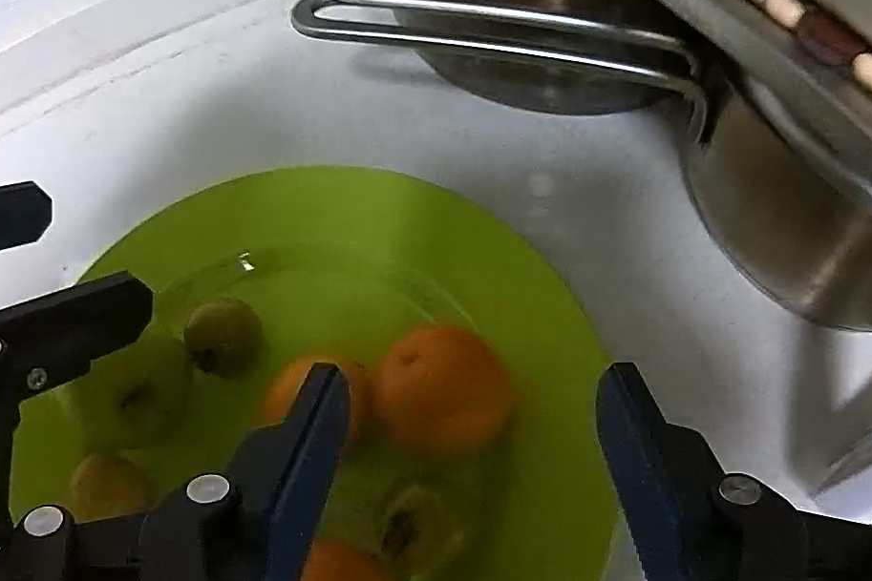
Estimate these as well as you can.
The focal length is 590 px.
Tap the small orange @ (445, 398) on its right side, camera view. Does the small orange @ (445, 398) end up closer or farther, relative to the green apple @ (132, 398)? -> Closer.
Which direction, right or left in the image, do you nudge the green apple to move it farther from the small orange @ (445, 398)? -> Left.
